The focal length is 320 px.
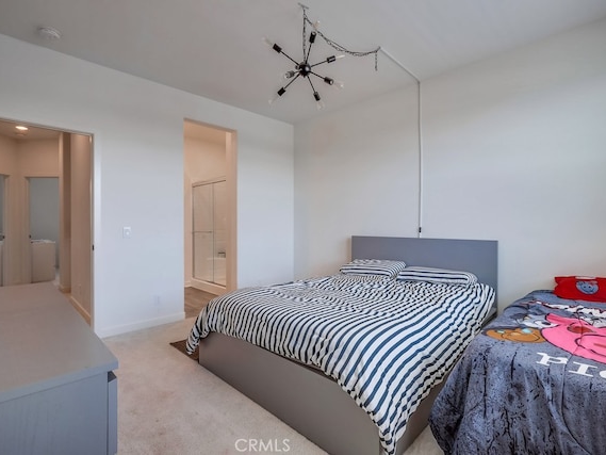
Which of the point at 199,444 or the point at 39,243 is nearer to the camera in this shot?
the point at 199,444

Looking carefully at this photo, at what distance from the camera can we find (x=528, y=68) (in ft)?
9.29

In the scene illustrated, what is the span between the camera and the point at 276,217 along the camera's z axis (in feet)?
16.1

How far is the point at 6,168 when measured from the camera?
589 cm

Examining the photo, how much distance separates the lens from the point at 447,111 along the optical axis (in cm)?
338

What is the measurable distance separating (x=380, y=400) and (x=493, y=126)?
9.32 feet

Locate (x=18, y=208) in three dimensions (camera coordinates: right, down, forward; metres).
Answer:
(-5.28, -0.36, 6.05)

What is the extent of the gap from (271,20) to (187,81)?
150 centimetres

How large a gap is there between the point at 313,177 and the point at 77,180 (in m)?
3.16

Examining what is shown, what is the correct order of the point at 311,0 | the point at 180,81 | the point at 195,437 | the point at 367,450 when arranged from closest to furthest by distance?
1. the point at 367,450
2. the point at 195,437
3. the point at 311,0
4. the point at 180,81

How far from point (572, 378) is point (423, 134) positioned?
2923 mm

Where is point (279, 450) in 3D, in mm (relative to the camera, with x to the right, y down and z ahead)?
(-122, 1189, 1701)

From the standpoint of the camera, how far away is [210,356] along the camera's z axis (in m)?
2.58

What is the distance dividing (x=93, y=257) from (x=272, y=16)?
9.28ft

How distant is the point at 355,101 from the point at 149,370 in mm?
3735

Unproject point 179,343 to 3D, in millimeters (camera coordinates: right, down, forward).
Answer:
(-1209, 1140, 3155)

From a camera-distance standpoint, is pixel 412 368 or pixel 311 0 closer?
pixel 412 368

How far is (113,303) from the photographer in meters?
3.40

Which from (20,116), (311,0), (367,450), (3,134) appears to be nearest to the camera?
(367,450)

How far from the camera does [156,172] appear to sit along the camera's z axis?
145 inches

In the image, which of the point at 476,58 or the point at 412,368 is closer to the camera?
the point at 412,368

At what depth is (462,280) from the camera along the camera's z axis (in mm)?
2932

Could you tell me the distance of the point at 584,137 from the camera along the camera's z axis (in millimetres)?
2569
